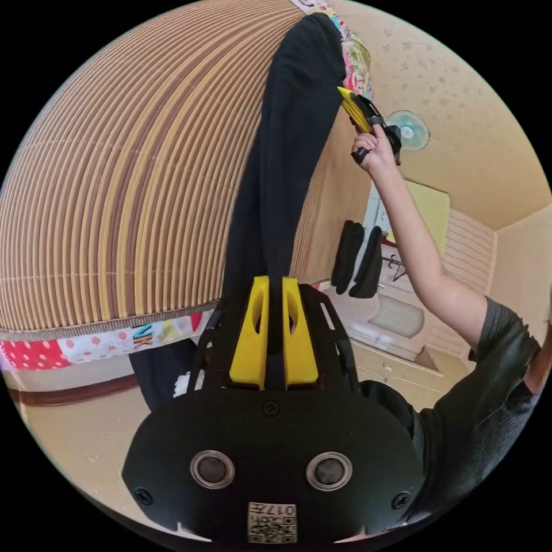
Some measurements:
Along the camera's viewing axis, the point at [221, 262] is 0.22 m out.
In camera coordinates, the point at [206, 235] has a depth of 0.19 m.
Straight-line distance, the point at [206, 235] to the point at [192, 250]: 0.03 m.
